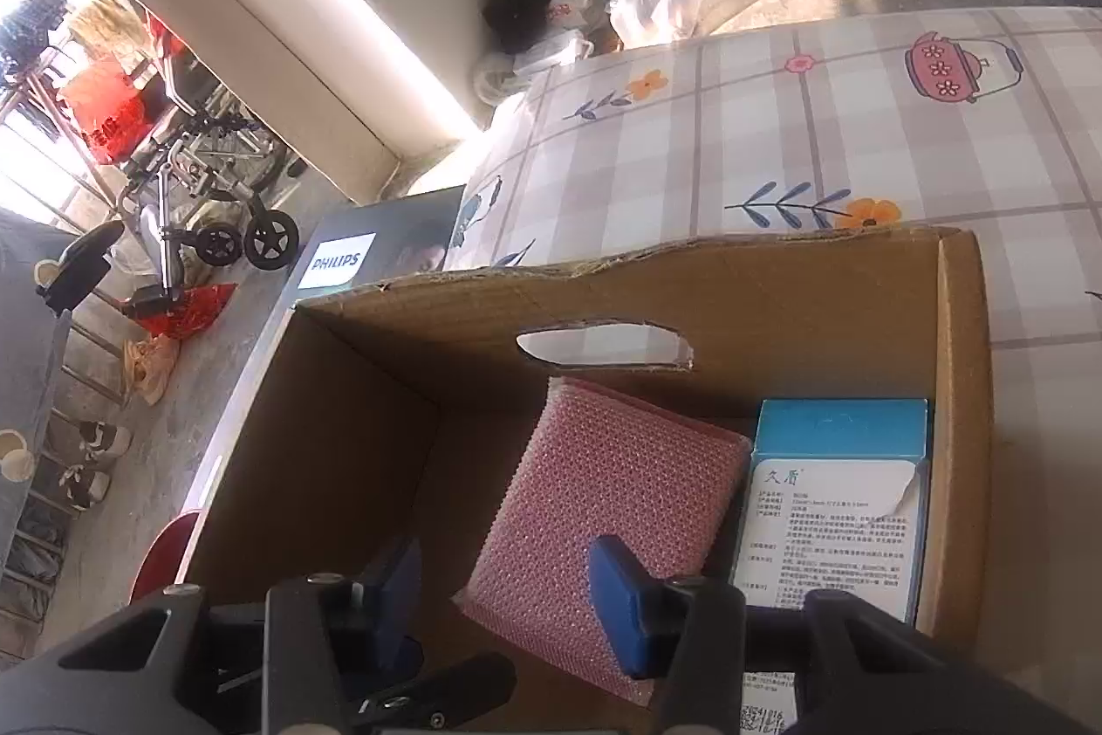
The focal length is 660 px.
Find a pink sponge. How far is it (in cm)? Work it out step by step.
Pixel: (619, 465)
Endpoints: (547, 661), (654, 406)
Size in pixels = sqrt((654 - 547)^2 + (661 - 406)^2) = 277 px
Real size ≈ 11.4 cm
Distance from the camera = focal length * real size / size in pixels = 660 * 11.4 / 277 = 27.2 cm
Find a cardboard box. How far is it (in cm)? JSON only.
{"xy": [396, 402], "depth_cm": 34.8}
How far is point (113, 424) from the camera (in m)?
2.006
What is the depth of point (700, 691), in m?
0.064
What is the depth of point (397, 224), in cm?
64.5
